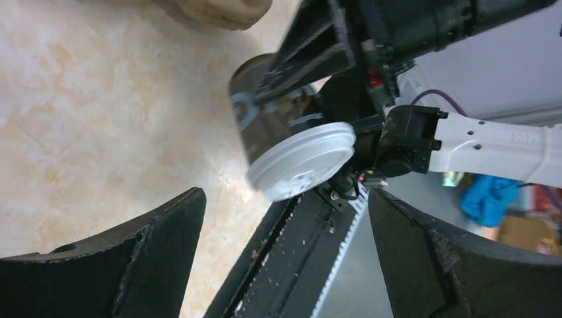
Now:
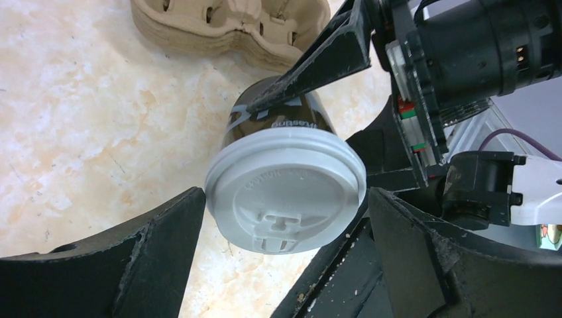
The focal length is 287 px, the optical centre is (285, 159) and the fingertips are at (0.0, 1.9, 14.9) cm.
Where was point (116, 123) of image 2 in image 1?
[21, 86]
